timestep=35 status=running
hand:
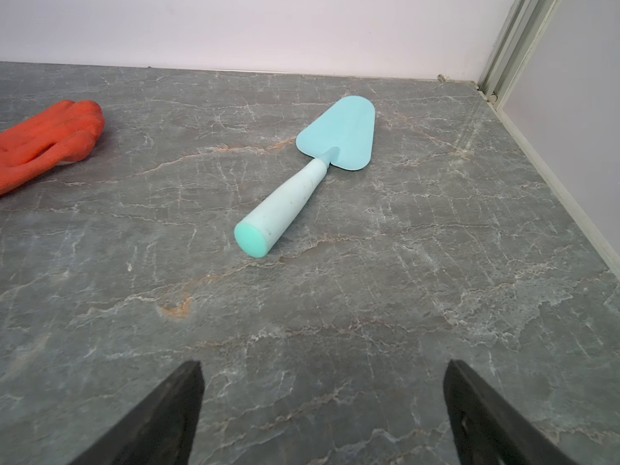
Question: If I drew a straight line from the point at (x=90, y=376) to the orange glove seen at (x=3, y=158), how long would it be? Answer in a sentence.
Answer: That's roughly 20.3 cm.

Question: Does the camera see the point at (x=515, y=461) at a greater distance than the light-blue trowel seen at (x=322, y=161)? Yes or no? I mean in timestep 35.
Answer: No

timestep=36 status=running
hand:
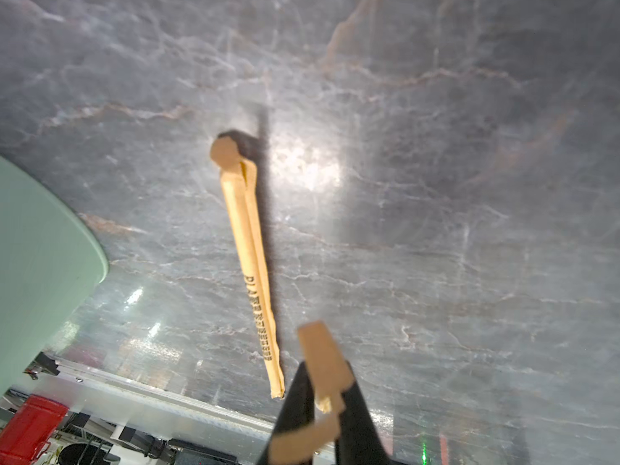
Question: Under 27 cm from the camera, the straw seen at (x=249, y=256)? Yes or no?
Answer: Yes

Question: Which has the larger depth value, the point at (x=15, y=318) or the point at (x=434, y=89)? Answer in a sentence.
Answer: The point at (x=15, y=318) is further.

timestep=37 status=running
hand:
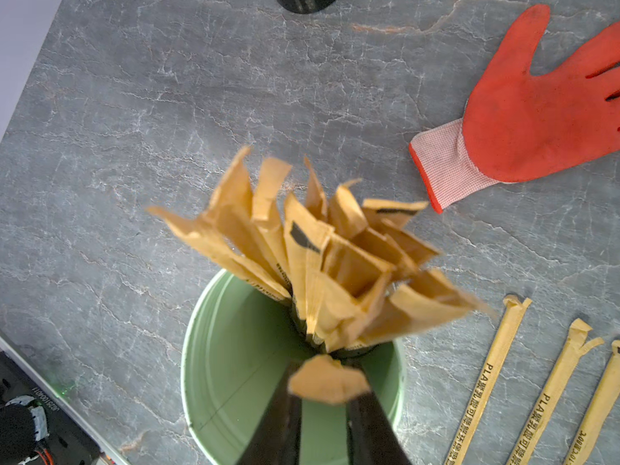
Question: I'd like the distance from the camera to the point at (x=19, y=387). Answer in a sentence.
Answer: The camera is 37.5 cm from the point at (x=19, y=387).

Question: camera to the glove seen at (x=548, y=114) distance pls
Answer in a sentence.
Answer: It's about 22.3 cm away.

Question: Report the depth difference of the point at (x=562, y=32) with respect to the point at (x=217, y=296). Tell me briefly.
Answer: Estimated 7.9 cm.

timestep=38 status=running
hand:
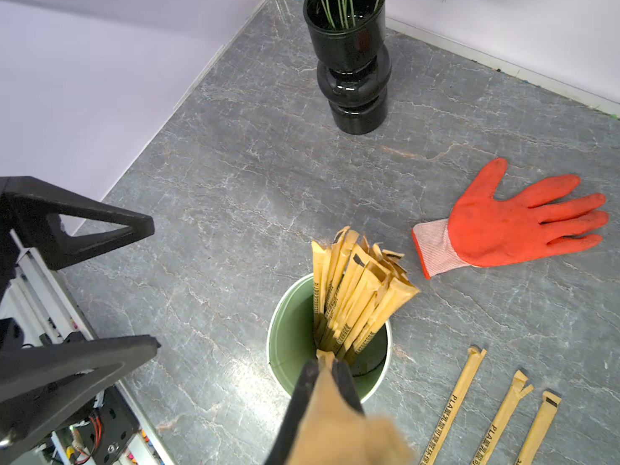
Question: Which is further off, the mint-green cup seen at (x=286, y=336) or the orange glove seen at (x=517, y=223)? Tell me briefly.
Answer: Probably the orange glove.

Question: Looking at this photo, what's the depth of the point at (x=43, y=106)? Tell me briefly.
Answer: Around 45.0 cm.

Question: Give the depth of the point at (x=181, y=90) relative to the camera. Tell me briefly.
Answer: Roughly 57.7 cm from the viewpoint.

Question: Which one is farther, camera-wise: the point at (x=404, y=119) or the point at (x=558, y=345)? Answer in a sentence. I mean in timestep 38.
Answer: The point at (x=404, y=119) sits farther back.

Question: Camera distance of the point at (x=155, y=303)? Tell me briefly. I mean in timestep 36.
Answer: Estimated at 18.4 cm.

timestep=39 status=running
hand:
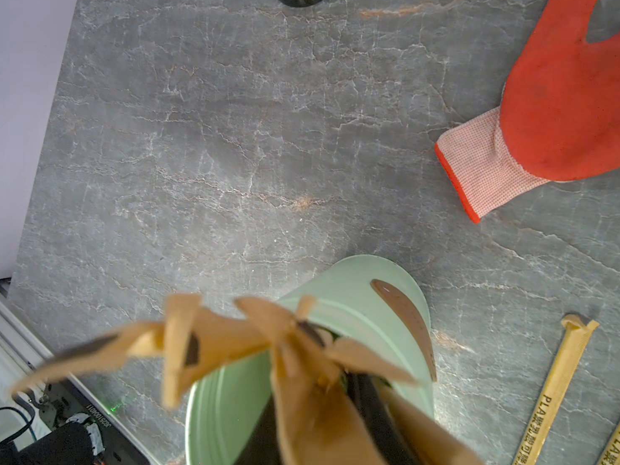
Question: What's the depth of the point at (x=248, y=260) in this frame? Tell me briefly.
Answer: Depth: 29.7 cm.

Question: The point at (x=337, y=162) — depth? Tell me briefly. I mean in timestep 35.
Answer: Around 24.9 cm.

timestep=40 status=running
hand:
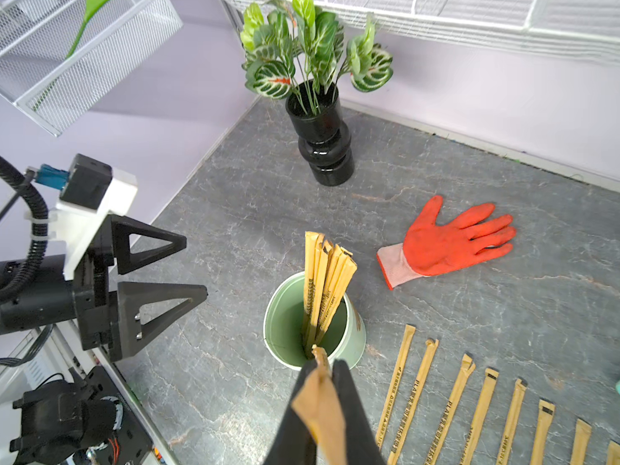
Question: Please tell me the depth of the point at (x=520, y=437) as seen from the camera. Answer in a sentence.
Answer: The depth is 35.6 cm.

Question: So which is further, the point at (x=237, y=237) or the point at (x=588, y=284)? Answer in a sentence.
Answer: The point at (x=237, y=237) is more distant.

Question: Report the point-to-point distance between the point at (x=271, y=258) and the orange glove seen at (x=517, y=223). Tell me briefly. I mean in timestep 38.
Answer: About 33.6 cm.

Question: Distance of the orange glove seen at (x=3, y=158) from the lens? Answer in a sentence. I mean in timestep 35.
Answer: It's roughly 23.9 cm from the lens.

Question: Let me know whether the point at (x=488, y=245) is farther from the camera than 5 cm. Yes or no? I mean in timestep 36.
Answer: Yes

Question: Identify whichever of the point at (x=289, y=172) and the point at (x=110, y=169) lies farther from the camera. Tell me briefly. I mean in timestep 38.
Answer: Probably the point at (x=110, y=169).

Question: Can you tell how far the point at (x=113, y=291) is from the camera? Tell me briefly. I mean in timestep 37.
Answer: 35.1 cm or so.

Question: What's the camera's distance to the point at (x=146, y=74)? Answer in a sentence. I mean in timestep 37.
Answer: The point at (x=146, y=74) sits about 34.6 cm away.

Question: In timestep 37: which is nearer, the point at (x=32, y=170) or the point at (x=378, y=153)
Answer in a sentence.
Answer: The point at (x=378, y=153) is closer.

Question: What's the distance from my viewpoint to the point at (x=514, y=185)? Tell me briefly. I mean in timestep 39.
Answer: Around 20.1 cm.

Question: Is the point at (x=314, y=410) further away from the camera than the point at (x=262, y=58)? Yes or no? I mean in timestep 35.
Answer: No

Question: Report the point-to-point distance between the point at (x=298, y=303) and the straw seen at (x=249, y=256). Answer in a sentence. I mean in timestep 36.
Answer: It's about 4.1 cm.

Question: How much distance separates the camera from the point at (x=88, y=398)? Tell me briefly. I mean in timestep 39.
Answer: Approximately 40.7 cm.

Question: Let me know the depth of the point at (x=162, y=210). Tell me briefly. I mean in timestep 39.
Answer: Approximately 33.9 cm.

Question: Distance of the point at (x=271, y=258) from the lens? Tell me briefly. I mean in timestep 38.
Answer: Roughly 43.7 cm from the viewpoint.

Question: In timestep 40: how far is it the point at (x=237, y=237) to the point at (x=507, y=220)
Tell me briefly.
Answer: Straight line: 50.2 cm.

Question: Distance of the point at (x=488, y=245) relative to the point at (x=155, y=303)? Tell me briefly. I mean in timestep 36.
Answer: Close to 18.5 cm.

